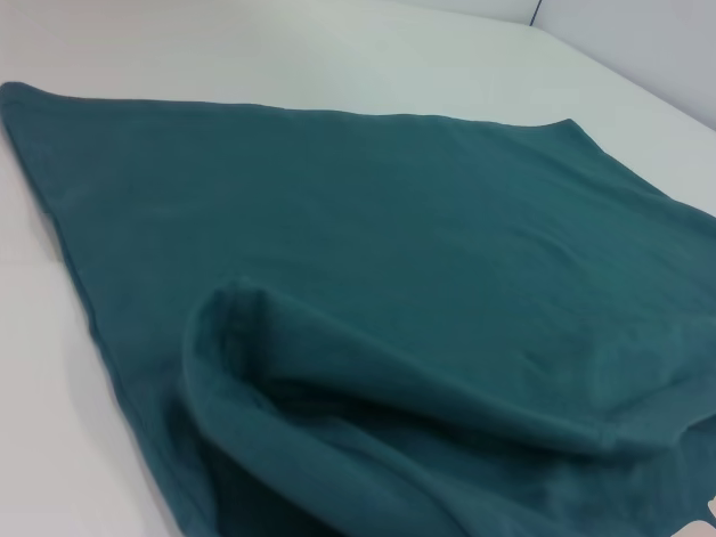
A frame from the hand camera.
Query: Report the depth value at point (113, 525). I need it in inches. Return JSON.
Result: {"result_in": 8.9}
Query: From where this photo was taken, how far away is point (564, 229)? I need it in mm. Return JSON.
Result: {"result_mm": 513}
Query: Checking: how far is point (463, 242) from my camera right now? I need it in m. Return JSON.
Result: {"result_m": 0.454}
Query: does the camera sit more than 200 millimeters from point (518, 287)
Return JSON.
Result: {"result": true}
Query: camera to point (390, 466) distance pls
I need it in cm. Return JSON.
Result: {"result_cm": 26.9}
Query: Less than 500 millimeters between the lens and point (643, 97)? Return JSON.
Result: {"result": false}
